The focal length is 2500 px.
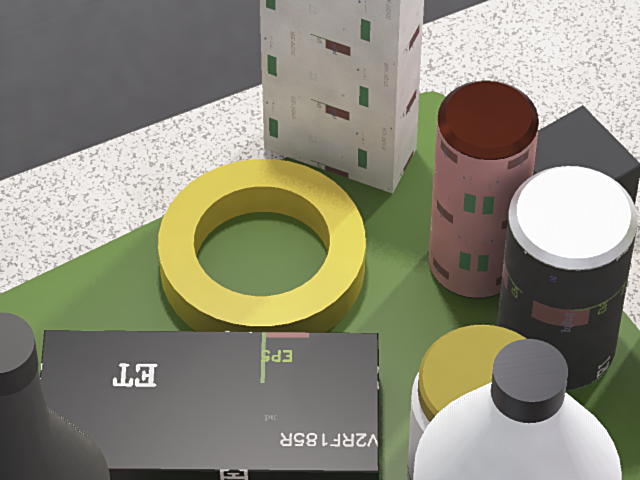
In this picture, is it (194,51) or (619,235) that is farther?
(194,51)

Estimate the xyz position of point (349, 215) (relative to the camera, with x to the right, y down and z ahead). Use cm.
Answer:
(1.7, -1.4, 140.0)

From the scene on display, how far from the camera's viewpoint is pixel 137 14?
1884mm

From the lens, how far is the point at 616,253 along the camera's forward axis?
126.7 cm

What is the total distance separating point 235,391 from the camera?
1.315 m

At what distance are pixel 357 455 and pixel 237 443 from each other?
2.46 inches

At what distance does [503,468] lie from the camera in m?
1.016

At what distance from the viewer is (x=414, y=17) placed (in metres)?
1.345

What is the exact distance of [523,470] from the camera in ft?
3.328

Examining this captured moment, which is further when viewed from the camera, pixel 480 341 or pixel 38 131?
pixel 38 131

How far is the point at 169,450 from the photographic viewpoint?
1293 mm

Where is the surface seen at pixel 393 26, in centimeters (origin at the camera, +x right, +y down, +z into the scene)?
(3.9, -11.3, 132.2)

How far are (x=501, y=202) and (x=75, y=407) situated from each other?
9.80 inches

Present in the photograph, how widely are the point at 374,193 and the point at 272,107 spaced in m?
0.078

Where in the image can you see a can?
[478, 182]

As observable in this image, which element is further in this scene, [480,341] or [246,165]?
[246,165]

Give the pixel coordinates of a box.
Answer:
[220, 402]

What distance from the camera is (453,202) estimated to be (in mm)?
1329

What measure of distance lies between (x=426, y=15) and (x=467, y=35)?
21.32 inches
